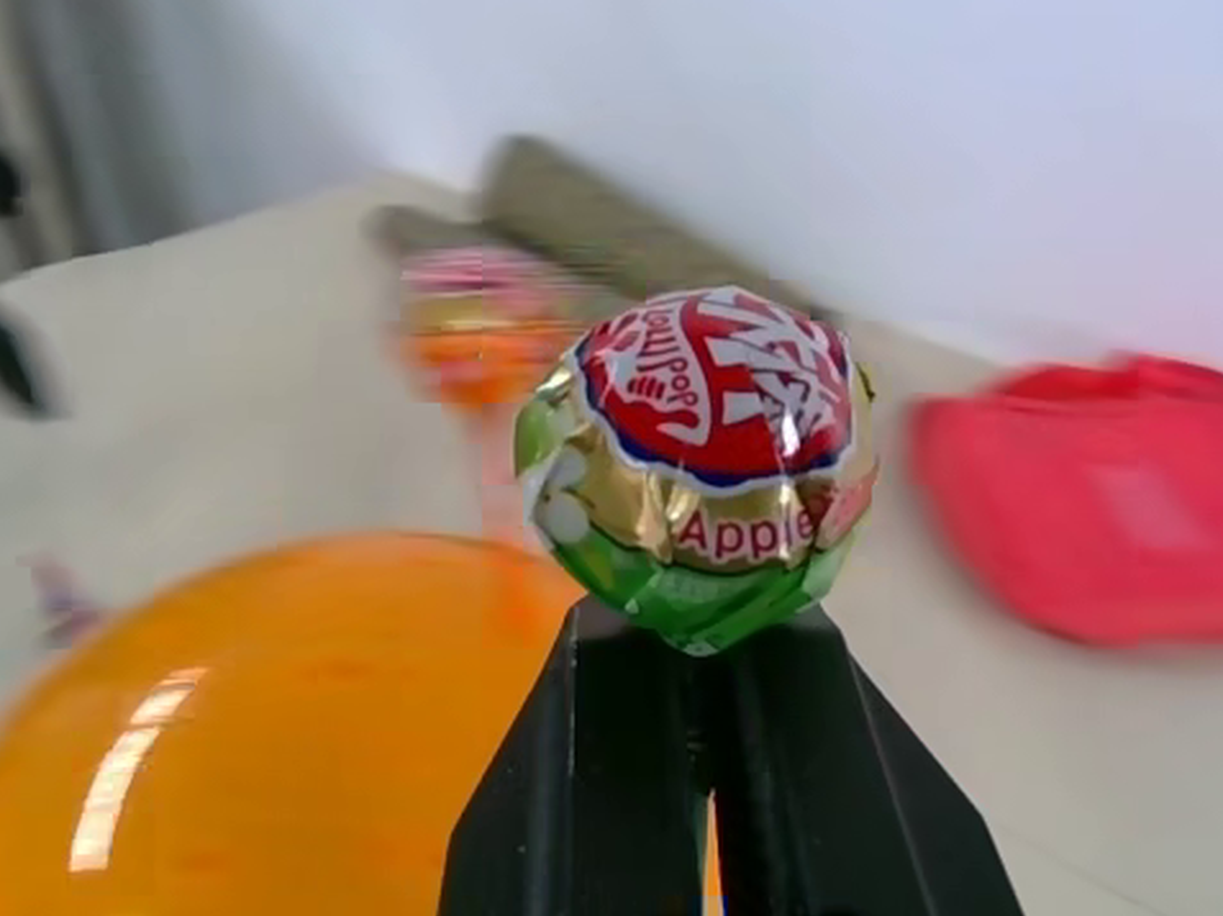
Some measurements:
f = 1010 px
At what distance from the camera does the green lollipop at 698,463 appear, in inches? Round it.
roughly 3 inches

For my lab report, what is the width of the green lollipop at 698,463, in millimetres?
roughly 26 millimetres

